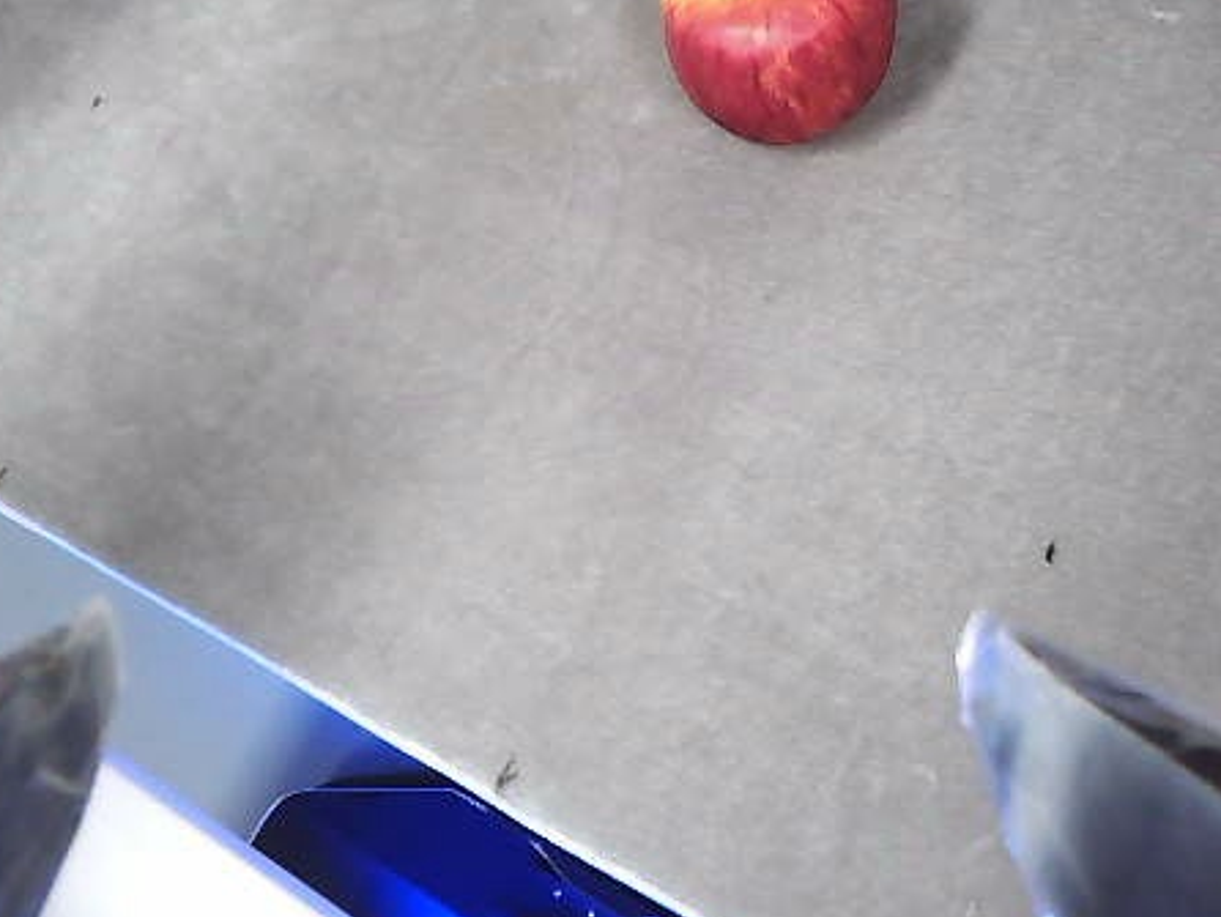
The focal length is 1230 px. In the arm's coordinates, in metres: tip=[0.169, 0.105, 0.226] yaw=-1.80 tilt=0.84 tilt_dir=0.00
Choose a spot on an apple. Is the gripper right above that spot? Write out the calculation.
Apple: at (781, 6)
Spot straight below the gripper: (744, 853)
Offset right in the image ≈ 0.030 m
Offset up in the image ≈ 0.218 m
Image right, in the arm's axes = (cos(yaw), sin(yaw)) = (cos(-1.80), sin(-1.80)) = (-0.227, -0.974)
Image up, in the arm's axes = (-sin(yaw), cos(yaw)) = (0.974, -0.227)
Move = offset right × image right + offset up × image up = 0.030 × (-0.227, -0.974) + 0.218 × (0.974, -0.227) = (0.206, -0.079) m
New position = tip + move = (0.169, 0.105) + (0.206, -0.079) = (0.375, 0.026) m
Distance to move = √(0.206² + (-0.079)²) = 0.221 m
Lined up (within 0.02 m)? 0.221 ≥ 0.02, so no
